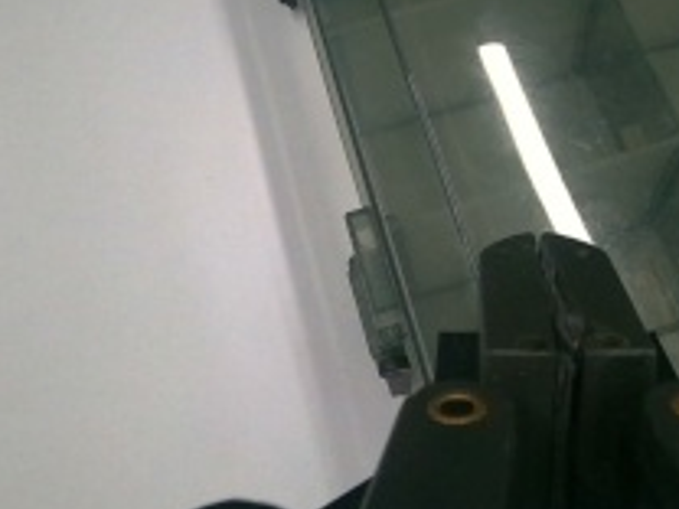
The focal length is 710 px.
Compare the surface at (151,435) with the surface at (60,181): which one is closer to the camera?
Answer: surface at (151,435)
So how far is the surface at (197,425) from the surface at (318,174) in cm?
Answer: 6.9
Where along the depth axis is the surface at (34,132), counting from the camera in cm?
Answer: 21.2
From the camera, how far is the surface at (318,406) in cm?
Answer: 16.9
